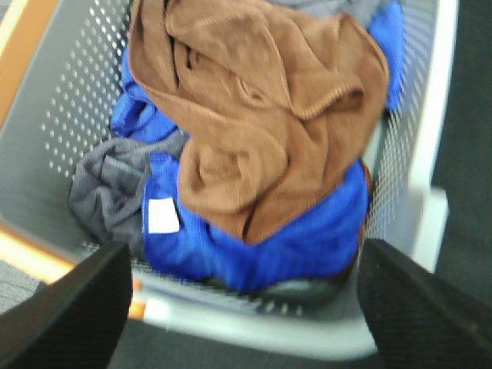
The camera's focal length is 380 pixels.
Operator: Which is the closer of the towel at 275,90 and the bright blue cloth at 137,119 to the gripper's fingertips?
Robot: The towel.
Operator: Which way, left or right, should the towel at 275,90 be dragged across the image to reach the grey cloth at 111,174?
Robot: Left.
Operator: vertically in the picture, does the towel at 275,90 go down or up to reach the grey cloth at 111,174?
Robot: Down.
